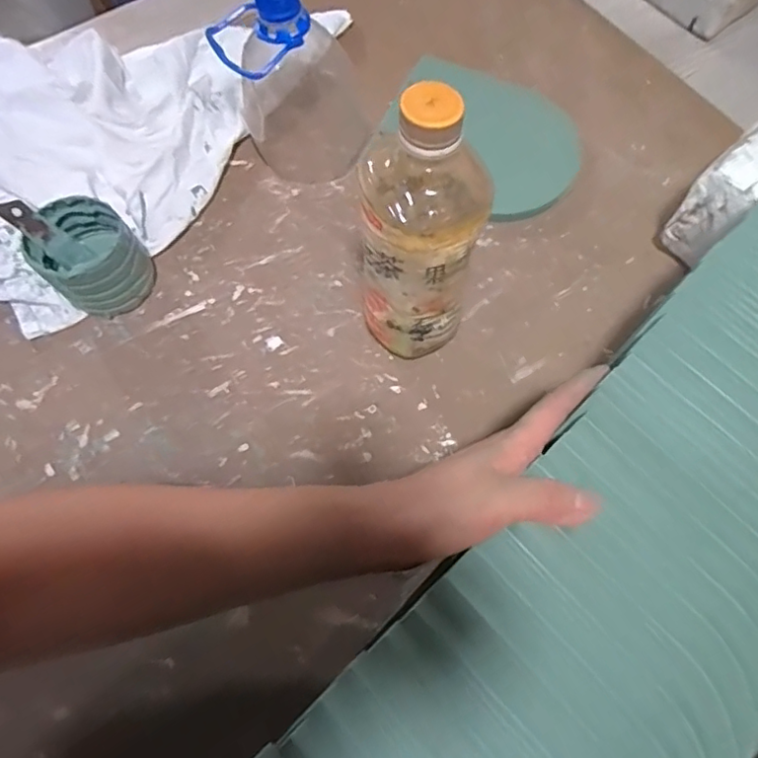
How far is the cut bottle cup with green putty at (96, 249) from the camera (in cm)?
41.0
